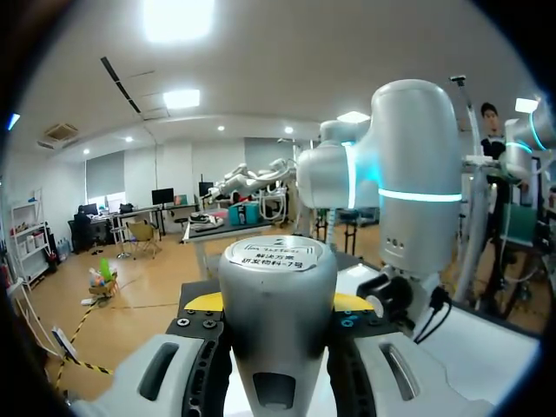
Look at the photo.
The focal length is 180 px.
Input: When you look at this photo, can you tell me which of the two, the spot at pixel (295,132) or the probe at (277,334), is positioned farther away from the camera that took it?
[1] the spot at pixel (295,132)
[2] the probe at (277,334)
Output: 1
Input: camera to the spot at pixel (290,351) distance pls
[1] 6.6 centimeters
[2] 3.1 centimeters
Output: 1
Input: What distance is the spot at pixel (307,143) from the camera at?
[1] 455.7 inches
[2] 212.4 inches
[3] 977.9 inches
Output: 2
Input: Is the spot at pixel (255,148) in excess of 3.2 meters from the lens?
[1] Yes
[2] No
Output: 1
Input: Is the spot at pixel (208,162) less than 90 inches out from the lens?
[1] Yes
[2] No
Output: 2
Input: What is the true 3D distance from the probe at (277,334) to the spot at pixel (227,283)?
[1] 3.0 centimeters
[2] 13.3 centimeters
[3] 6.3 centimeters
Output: 1
